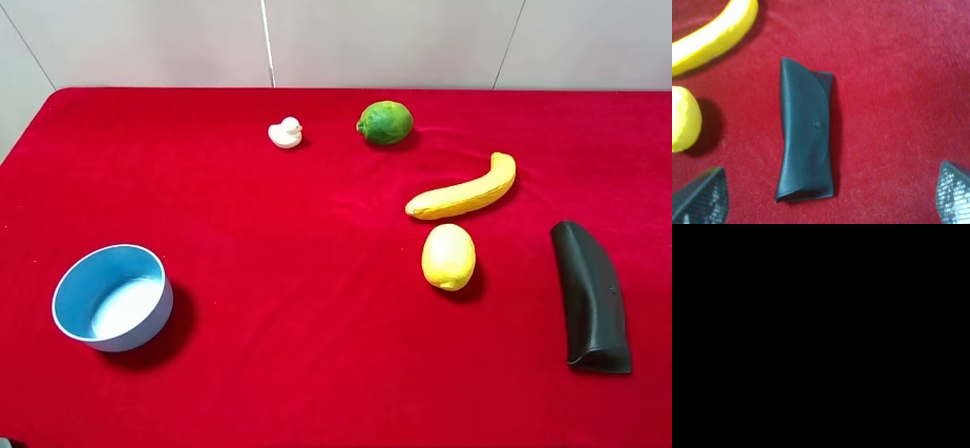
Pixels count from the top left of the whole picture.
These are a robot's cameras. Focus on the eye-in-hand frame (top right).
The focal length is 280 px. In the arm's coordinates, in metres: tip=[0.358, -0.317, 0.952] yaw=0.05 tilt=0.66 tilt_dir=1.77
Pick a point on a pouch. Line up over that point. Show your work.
Pouch: at (807, 133)
Where the gripper would land: (845, 187)
Gap right in the picture: about -0.042 m
Gap up in the picture: about 0.062 m
Picture right, in the arm's axes = (cos(yaw), sin(yaw)) = (cos(0.05), sin(0.05)) = (0.999, 0.050)
Picture up, in the arm's axes = (-sin(yaw), cos(yaw)) = (-0.050, 0.999)
Move = gap right * picture right + gap up * picture up = -0.042 * (0.999, 0.050) + 0.062 * (-0.050, 0.999) = (-0.045, 0.060) m
Target = tip + move = (0.358, -0.317) + (-0.045, 0.060) = (0.313, -0.257) m
Distance to move = sqrt((-0.045)^2 + 0.060^2) = 0.075 m
Lined up before moving (within 0.02 m)? 0.075 >= 0.02, so no
